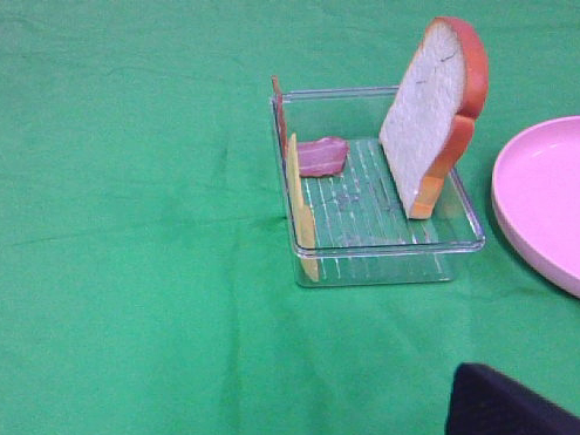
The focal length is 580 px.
From the end effector fingertips to the bread located at column 428, row 123 it is 39 cm.
